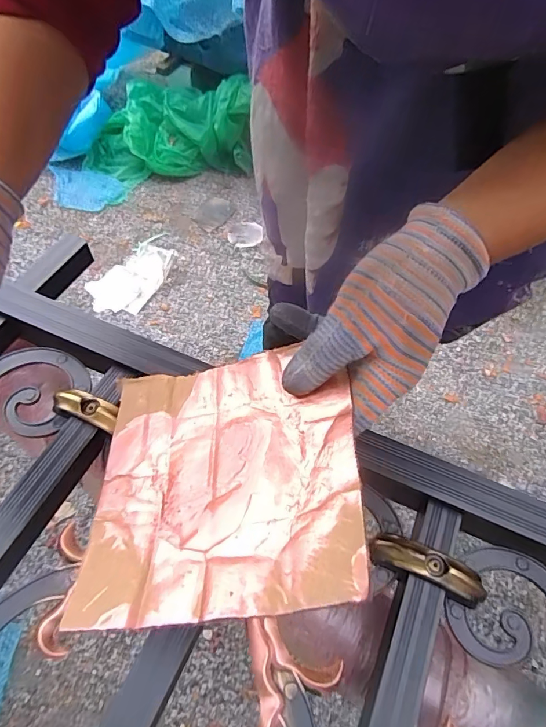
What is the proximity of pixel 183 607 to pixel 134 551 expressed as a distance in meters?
0.04

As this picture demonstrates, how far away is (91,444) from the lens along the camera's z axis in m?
0.33

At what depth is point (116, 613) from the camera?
0.670ft

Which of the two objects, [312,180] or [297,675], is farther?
[312,180]

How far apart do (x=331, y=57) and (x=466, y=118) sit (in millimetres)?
105

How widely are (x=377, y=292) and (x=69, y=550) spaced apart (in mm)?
261

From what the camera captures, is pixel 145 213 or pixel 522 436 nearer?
pixel 522 436

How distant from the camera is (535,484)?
0.95 metres

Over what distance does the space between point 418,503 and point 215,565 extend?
188 millimetres

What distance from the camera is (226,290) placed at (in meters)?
1.26

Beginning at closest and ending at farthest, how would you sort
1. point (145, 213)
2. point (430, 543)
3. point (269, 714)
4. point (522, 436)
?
1. point (269, 714)
2. point (430, 543)
3. point (522, 436)
4. point (145, 213)

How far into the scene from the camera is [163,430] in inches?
11.00

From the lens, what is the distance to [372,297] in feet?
0.73

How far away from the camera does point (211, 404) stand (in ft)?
0.93

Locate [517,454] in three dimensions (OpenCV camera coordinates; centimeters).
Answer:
(56.4, 21.2, 98.5)

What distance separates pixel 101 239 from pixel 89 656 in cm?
112.1

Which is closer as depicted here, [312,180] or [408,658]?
[408,658]

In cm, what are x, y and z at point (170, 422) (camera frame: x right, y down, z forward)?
(-6.7, 3.9, 28.3)

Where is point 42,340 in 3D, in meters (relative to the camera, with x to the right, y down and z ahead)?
(-0.196, -0.019, 0.373)

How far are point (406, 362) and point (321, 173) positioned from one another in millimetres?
210

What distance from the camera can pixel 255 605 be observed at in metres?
0.19

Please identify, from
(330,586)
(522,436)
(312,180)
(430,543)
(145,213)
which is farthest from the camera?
(145,213)

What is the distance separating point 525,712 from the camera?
284 mm
